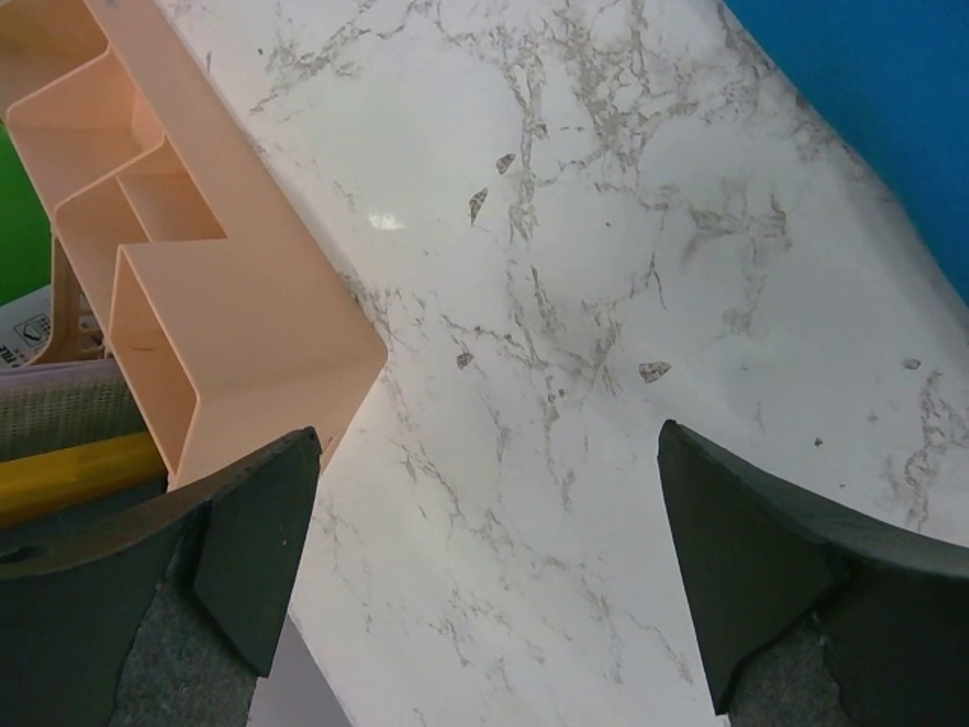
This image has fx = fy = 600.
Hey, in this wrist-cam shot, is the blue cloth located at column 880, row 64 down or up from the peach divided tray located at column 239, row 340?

up

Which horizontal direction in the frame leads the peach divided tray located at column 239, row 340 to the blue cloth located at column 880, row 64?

right

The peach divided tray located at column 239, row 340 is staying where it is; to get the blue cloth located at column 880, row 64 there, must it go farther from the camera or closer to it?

farther

